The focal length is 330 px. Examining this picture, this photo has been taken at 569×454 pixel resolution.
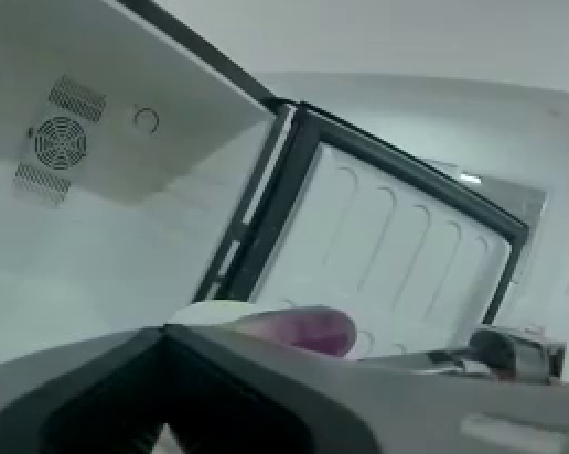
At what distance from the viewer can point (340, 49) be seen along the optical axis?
96.27 inches

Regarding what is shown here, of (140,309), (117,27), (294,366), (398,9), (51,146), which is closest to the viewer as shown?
(294,366)

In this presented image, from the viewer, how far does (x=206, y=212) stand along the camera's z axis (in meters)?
0.48

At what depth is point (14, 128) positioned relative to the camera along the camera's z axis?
36.0cm

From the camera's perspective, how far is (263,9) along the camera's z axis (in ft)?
9.70

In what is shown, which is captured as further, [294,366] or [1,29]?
[1,29]

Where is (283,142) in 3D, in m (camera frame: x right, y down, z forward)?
(0.002, -0.109, 0.438)

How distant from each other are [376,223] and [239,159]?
0.676 feet

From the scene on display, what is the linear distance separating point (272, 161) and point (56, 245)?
384 mm

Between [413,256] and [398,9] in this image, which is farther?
[398,9]

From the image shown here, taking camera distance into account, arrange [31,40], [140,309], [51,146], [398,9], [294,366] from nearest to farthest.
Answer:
[294,366] < [31,40] < [51,146] < [140,309] < [398,9]

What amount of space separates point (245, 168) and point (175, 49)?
189 millimetres

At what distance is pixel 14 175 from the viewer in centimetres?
38.3

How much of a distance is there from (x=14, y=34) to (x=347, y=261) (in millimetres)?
564

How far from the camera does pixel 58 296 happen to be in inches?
19.29

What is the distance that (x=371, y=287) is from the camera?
19.43 inches

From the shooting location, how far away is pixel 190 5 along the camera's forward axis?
3.39 m

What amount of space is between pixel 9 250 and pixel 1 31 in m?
0.35

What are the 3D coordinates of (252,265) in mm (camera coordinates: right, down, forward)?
(-39, 49, 432)

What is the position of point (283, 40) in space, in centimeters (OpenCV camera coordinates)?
(7.9, -162.9, 276.6)

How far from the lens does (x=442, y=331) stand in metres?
0.53

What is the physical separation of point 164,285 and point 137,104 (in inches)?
12.26
